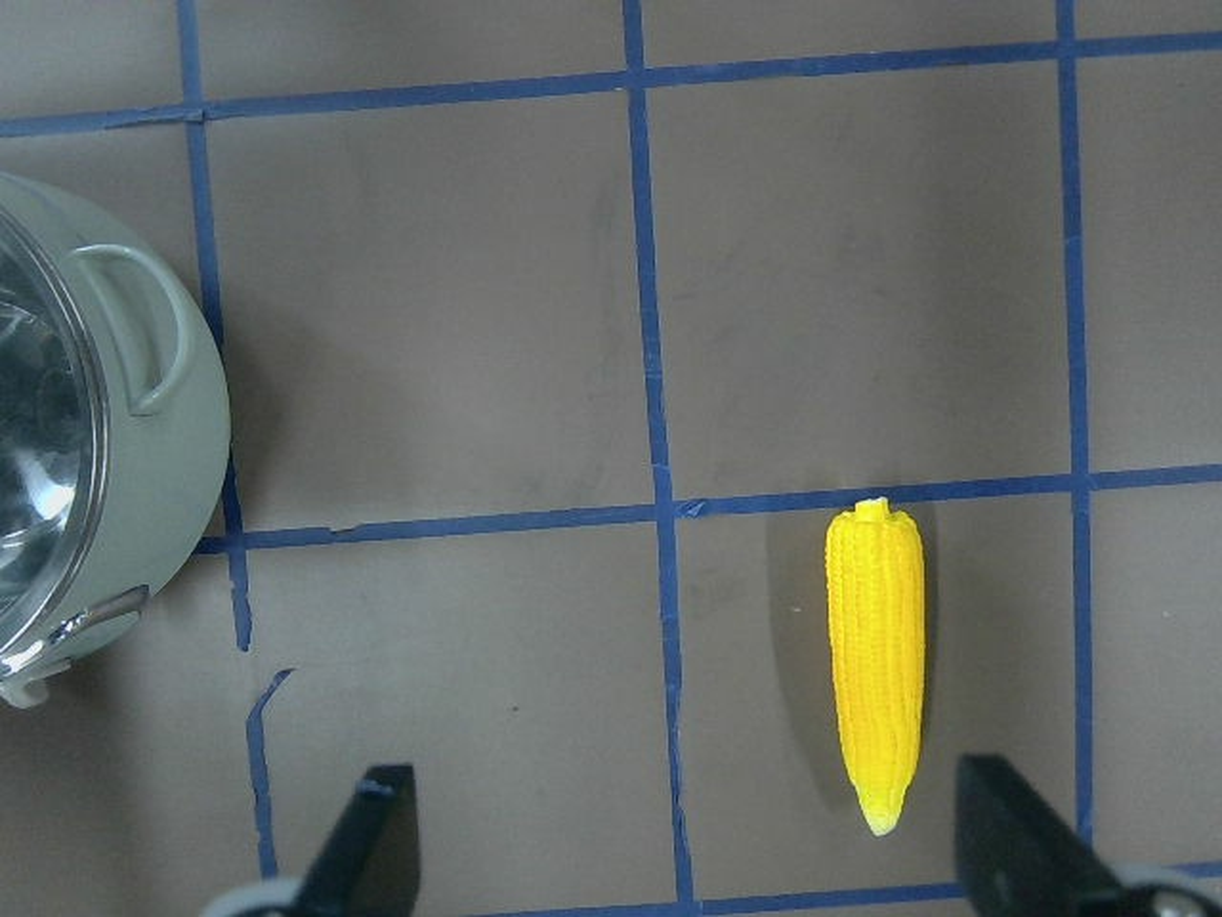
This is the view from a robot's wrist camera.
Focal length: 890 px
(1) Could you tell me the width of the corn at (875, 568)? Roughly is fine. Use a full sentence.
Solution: To fit around the corn at (875, 568), the fingers should spread 2 inches.
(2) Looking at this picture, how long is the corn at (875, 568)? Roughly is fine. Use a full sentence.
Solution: The estimate for the length of the corn at (875, 568) is 7 inches.
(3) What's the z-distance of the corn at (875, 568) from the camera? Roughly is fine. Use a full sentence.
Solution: Relative to the camera, the corn at (875, 568) sits at a depth of 18 inches.
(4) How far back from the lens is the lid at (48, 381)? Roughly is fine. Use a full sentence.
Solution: The depth at the lid at (48, 381) is 18 inches.
